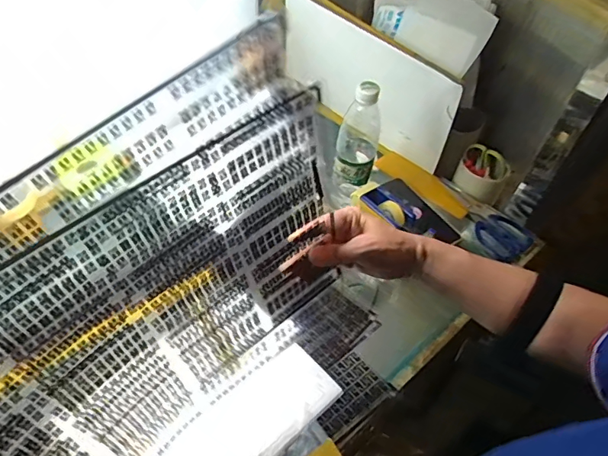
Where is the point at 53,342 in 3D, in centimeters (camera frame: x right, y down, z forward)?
(-17.1, 7.8, 30.5)

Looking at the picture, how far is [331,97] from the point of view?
1022 millimetres

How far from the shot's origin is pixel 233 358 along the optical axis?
0.48 metres

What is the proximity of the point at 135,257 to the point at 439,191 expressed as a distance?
25.52 inches

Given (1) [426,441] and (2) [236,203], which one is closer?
(2) [236,203]

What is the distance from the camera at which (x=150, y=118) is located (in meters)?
0.28

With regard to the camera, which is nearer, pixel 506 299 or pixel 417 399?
pixel 506 299

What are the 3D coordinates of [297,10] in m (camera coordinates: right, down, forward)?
(-0.013, -0.437, 0.937)

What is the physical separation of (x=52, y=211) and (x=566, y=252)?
113.2 centimetres

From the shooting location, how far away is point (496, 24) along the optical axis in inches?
29.00

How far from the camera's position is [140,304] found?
34.8 cm

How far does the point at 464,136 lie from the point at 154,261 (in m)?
0.68

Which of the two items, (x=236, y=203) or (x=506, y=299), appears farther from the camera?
(x=506, y=299)

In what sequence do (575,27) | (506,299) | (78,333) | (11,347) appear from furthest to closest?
(575,27) > (506,299) > (78,333) > (11,347)

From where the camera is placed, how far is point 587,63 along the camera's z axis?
0.72 m

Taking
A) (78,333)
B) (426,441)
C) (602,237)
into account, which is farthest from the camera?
(426,441)

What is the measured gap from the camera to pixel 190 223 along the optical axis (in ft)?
1.12

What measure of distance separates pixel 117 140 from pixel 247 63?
0.10m

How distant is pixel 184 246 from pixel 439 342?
448 millimetres

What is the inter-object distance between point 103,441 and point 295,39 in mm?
869

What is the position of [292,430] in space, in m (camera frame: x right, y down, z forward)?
(-0.015, 0.249, 0.574)

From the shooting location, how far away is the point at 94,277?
30.4 centimetres

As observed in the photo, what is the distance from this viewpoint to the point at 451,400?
1.33 metres
